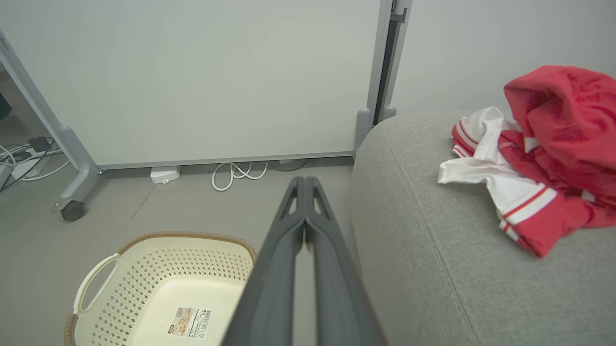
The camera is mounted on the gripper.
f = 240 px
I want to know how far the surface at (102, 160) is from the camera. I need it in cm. I'd say 79.6 cm.
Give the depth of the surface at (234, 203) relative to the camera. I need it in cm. About 75.9 cm from the camera.
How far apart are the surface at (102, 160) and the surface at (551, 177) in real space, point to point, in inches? About 43.7 in apart.
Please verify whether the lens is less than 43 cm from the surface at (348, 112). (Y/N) N.
